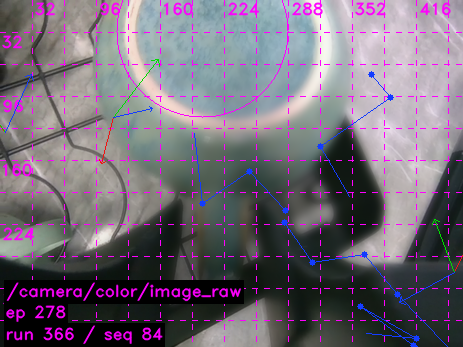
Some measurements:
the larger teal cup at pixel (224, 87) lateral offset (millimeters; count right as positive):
4
